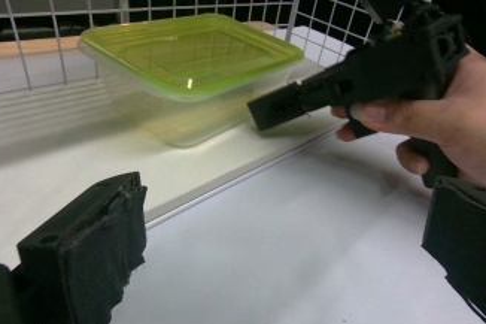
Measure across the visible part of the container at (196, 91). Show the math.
Real span ≈ 13.7 cm
Edges: (107, 91), (288, 69)
Span in pixels = √((288 − 107)² + (91 − 69)²) = 182 px
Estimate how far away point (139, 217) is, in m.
0.09
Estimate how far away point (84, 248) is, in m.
0.07
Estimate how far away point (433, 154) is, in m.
0.22
